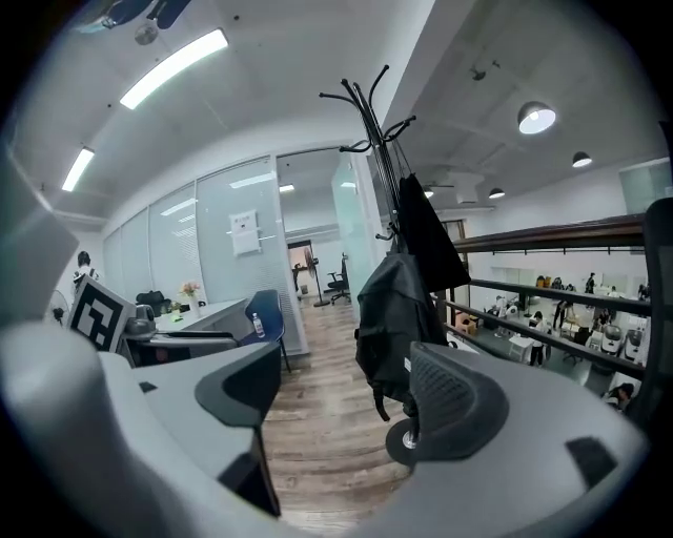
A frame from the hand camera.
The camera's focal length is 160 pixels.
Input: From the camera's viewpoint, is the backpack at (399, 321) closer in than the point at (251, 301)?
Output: Yes.
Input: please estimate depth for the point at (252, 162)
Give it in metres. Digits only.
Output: 1.55
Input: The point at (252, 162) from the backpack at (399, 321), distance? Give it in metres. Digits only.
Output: 2.17
